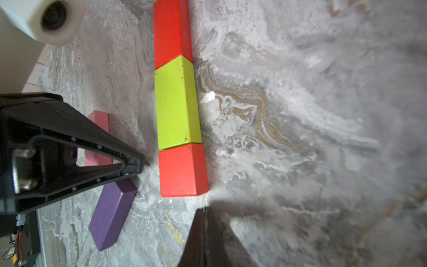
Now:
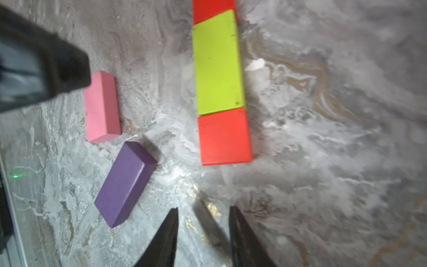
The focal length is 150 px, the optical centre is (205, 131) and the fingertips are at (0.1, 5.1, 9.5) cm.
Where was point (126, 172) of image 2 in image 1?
[110, 199]
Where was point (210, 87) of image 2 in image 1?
[166, 125]
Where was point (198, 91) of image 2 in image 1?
[159, 128]
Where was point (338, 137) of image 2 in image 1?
[279, 164]
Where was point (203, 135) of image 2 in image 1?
[162, 169]
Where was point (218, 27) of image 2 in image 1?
[171, 71]
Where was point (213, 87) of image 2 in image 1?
[168, 124]
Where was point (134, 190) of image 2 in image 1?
[116, 216]
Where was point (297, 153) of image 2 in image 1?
[245, 181]
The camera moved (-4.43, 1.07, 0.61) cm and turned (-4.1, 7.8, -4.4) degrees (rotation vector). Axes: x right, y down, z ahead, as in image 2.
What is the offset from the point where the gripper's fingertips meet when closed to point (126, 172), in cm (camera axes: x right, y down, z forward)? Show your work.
Same point in image 1: (110, 199)
Lens distortion: small
Without the rotation = (110, 199) rotated by (4.1, -7.8, 4.4) degrees = (77, 184)
Disparity in x = 77 - 126 = -49 px
Pixels from centre = 77 - 205 = -128 px
Depth = (focal length × move right - pixels from centre × move ahead) / disparity = (150 × (-4.43) - (-128) × 0.61) / (-49) = (-664.5 - (-78.08)) / (-49) = -586.42 / (-49) = 12.0 cm
Right of the camera ≈ -6.3 cm
Down from the camera ≈ 3.0 cm
From the fingertips = (right, down, depth) - fingertips = (-6.3, 3.0, 12.0) - (0.1, 5.1, 9.5) = (-6.4, -2.1, 2.5) cm
Between the fingers? no
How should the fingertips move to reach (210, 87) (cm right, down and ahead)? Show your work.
Same point in image 1: (166, 125)
Lens distortion: small
Without the rotation = (166, 125) rotated by (4.1, -7.8, 4.4) degrees = (144, 110)
Disparity in x = 144 - 210 = -66 px
Pixels from centre = 144 - 205 = -61 px
Depth = (focal length × move right - pixels from centre × move ahead) / disparity = (150 × (-4.43) - (-61) × 0.61) / (-66) = (-664.5 - (-37.21)) / (-66) = -627.29 / (-66) = 9.5 cm
Right of the camera ≈ 0.3 cm
Down from the camera ≈ -2.6 cm
From the fingertips = (right, down, depth) - fingertips = (0.3, -2.6, 9.5) - (0.1, 5.1, 9.5) = (0.2, -7.7, 0.0) cm
Between the fingers? no
